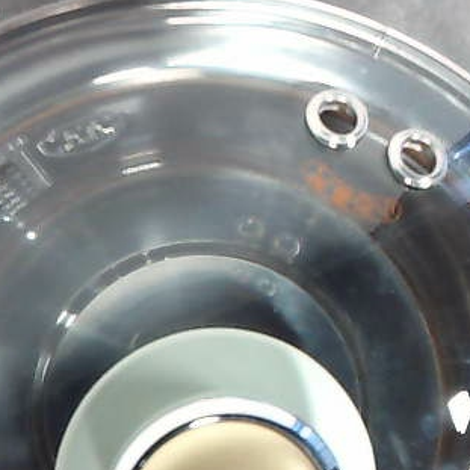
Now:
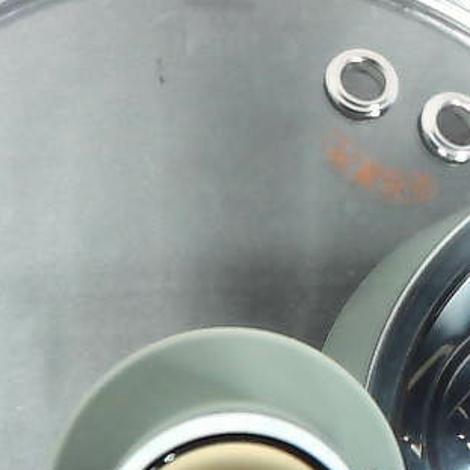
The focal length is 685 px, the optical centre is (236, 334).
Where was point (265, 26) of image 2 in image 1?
out of view
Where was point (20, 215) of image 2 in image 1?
out of view
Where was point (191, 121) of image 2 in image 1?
out of view
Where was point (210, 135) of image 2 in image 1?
out of view
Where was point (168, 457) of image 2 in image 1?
moved
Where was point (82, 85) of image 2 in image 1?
out of view
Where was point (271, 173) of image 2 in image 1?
out of view
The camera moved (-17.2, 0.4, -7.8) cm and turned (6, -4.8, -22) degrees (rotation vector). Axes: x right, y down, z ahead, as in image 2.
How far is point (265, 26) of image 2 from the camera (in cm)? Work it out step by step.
Same point in image 1: out of view, so can't triangulate
Estimated depth ≈ 41.3 cm
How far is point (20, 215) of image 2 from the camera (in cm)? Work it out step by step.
Same point in image 1: out of view, so can't triangulate
Estimated depth ≈ 40.4 cm
